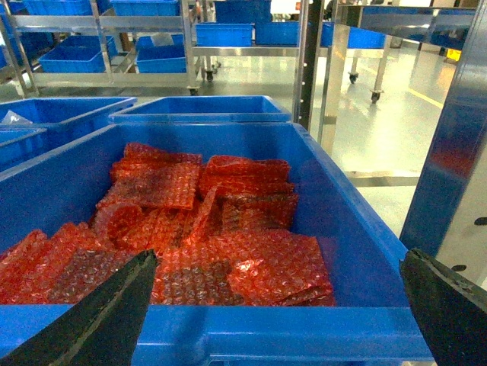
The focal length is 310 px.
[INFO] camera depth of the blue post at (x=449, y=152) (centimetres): 22.4
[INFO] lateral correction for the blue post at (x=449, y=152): right
